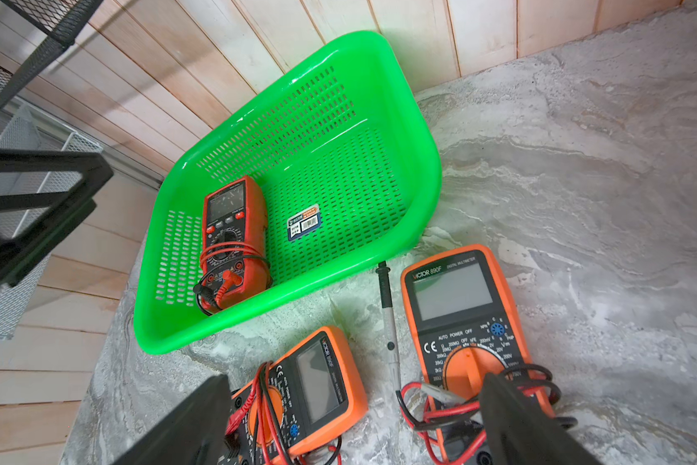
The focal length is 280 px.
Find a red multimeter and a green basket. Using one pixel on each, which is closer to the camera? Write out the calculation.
Red multimeter: at (233, 262), depth ≈ 33.6 cm
Green basket: at (330, 140), depth ≈ 40.7 cm
Depths: 33.6 < 40.7
Closer: red multimeter
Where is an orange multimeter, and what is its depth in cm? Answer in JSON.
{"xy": [463, 318], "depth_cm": 21.5}
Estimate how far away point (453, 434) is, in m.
0.188
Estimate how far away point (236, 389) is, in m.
0.347
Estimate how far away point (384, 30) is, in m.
0.335
